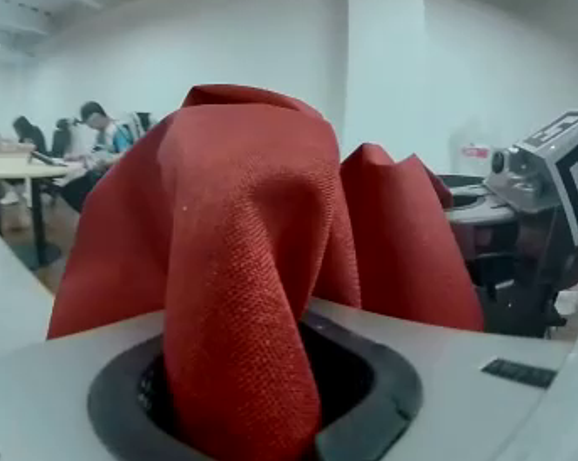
<question>closest to cam between the spot at (486, 110) and the spot at (400, 12)?</question>
<answer>spot at (400, 12)</answer>
<question>closest to cam between the spot at (432, 37) and the spot at (36, 101)?</question>
<answer>spot at (432, 37)</answer>
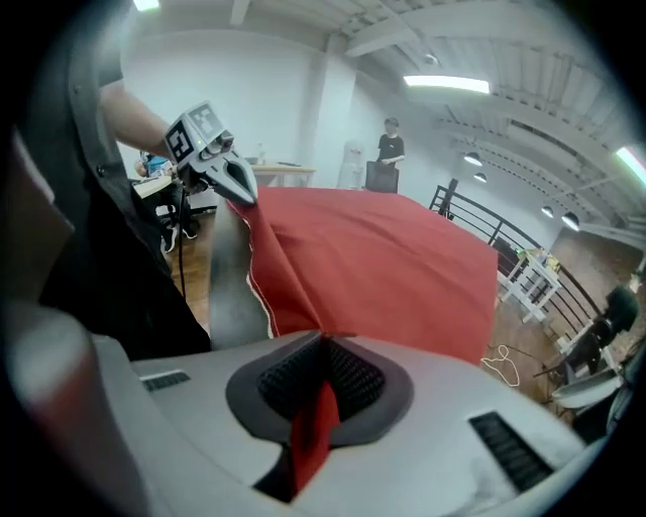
<question>closest to cam between the counter @ (229, 289) and the spot at (357, 158)?</question>
<answer>counter @ (229, 289)</answer>
<question>closest to cam between the spot at (253, 192) and the spot at (280, 133)?</question>
<answer>spot at (253, 192)</answer>
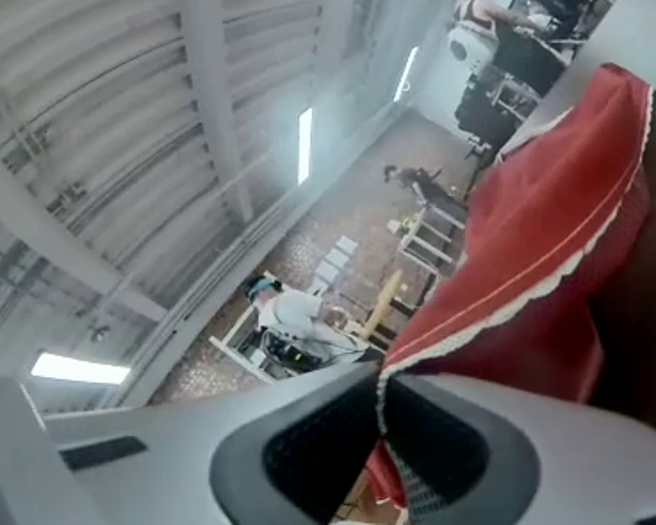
<question>closest to cam between the spot at (380, 2) and the spot at (291, 4)?</question>
<answer>spot at (291, 4)</answer>
<question>closest to cam between the spot at (380, 6) and the spot at (346, 145)?</question>
<answer>spot at (380, 6)</answer>
